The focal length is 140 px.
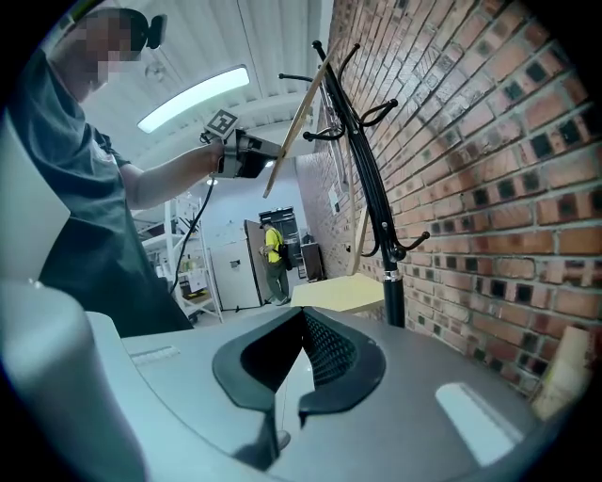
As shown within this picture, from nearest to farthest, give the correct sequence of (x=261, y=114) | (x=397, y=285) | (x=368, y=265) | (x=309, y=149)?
(x=397, y=285), (x=368, y=265), (x=261, y=114), (x=309, y=149)

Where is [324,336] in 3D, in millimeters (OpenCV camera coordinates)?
(14, 63, 80)

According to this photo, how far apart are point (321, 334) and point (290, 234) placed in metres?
5.002

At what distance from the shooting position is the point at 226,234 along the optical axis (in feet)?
9.029

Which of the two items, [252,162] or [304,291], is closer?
[252,162]

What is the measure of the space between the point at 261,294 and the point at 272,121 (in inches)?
123.56

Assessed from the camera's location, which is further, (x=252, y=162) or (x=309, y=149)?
(x=309, y=149)

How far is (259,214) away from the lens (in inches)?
189.67

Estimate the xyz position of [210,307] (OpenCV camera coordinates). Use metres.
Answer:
(-1.691, 1.253, 2.162)

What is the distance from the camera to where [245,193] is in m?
4.788

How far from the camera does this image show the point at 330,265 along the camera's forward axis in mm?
2628

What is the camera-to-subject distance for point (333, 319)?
0.282ft

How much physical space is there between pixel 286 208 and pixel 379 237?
4.877 m

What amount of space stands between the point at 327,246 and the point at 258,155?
91.91 inches

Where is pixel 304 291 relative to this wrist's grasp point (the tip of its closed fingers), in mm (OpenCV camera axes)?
(15, 357, 954)

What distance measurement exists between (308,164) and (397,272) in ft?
9.667

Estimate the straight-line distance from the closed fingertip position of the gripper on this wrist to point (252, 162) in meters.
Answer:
0.344

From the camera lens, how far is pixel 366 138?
0.312m

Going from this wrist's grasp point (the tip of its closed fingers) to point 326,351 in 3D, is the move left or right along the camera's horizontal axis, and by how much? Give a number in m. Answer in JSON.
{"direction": "right", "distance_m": 0.022}

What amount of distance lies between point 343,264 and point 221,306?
2721 millimetres

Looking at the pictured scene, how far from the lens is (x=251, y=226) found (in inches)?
118.82

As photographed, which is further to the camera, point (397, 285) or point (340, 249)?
point (340, 249)

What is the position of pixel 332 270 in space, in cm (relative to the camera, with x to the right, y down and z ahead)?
(53.9, 59.2, 254.4)

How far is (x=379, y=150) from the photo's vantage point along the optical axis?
596 millimetres

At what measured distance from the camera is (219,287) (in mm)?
2687

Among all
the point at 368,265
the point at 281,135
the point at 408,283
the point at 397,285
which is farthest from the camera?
the point at 281,135

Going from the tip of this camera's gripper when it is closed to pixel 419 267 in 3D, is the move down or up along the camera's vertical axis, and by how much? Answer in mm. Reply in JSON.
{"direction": "down", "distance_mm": 74}
